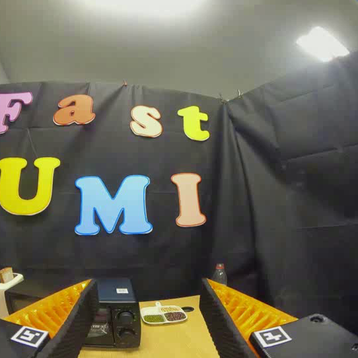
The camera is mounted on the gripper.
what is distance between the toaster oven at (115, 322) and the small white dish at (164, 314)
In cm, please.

27.6 centimetres

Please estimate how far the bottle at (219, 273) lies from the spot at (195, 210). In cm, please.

44.7 centimetres

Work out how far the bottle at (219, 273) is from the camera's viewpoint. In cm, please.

68.8 centimetres

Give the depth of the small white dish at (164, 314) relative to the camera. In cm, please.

58.8 centimetres

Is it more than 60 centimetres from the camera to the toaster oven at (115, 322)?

no

